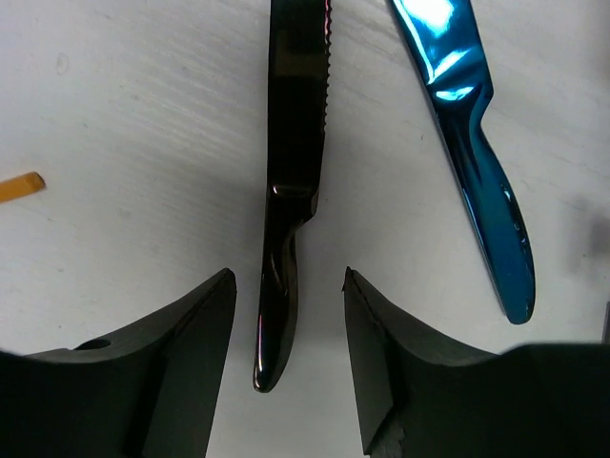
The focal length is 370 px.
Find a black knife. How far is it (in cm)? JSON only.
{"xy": [291, 172], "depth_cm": 12.3}
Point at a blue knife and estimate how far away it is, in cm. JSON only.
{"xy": [472, 143], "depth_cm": 12.6}
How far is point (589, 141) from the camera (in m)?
0.128
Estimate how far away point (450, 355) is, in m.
0.067
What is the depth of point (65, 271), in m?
0.158
